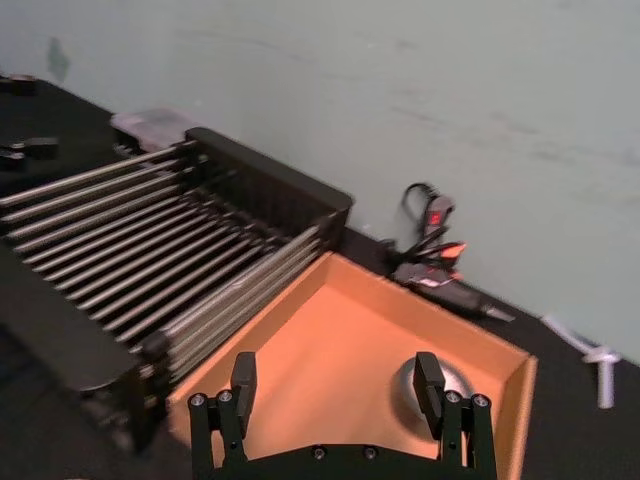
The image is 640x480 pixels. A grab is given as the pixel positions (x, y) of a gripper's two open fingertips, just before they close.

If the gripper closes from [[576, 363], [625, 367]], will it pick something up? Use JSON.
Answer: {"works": true}

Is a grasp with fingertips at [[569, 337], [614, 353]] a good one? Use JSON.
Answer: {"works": false, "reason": "slips"}

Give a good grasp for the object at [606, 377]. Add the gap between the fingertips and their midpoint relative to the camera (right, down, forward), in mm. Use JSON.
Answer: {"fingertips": [[579, 362], [621, 369]], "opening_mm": 42, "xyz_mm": [265, 115, 372]}

